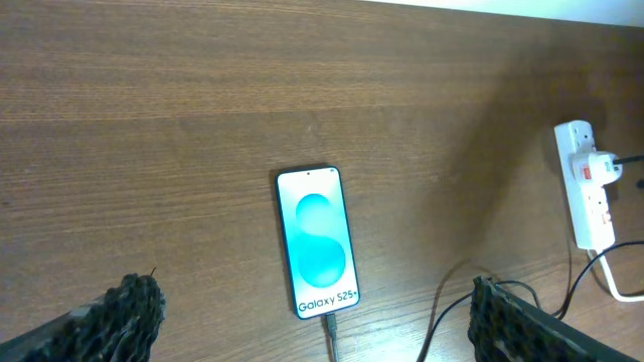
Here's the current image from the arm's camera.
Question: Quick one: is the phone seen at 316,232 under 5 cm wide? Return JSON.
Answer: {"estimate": false}

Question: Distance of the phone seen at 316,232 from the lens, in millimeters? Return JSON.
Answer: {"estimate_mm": 360}

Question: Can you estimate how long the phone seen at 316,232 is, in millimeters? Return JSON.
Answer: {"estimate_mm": 158}

